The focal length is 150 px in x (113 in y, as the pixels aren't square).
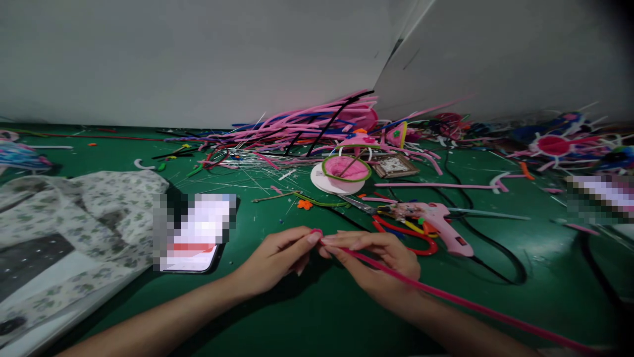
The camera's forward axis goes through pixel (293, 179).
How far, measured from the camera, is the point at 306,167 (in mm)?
380

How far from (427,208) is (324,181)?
7.42 inches

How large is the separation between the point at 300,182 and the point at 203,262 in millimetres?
245

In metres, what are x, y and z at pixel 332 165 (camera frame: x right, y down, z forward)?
(0.086, -0.040, 0.339)

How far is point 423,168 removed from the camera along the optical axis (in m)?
0.41

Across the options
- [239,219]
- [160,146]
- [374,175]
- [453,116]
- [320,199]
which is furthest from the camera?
[453,116]

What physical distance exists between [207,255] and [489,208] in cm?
55.6

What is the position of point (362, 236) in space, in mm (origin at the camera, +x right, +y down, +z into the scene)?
(73, 79, 161)

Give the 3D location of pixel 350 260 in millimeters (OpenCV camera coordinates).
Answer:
(63, 118, 169)

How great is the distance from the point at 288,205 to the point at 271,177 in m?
0.10

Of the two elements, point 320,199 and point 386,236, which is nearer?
point 386,236

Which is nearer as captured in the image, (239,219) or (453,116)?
(239,219)

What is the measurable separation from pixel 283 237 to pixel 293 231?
0.01 metres

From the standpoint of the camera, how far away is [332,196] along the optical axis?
0.32 metres

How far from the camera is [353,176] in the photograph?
0.33 m

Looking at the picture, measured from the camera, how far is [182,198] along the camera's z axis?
0.29 meters

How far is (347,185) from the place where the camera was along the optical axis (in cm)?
33.6

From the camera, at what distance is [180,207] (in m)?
0.29

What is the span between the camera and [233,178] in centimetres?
34.9

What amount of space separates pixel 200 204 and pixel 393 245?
1.088 feet

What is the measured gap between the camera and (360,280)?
0.16 m

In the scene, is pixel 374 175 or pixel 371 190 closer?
pixel 371 190

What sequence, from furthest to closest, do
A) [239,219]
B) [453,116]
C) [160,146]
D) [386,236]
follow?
1. [453,116]
2. [160,146]
3. [239,219]
4. [386,236]
